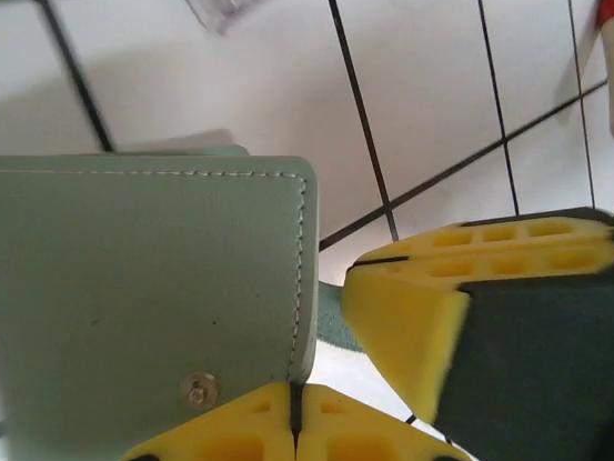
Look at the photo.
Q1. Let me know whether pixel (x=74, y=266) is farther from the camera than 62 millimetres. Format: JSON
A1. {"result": true}

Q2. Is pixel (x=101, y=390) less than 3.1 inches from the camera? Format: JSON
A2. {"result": false}

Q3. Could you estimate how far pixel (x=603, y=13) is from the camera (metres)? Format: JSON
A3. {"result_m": 0.307}

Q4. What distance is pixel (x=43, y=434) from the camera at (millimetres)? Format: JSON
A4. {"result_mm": 104}

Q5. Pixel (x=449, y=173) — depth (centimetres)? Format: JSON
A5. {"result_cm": 21.8}

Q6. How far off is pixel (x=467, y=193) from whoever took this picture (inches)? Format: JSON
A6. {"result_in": 9.0}

